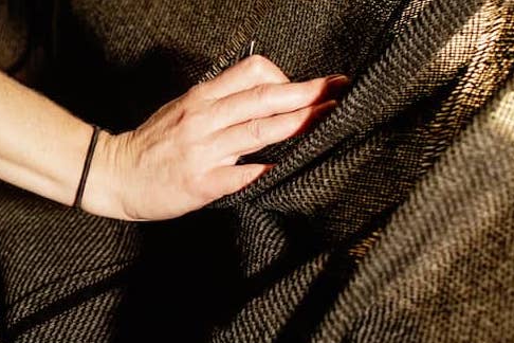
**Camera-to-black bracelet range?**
about 27.1 inches

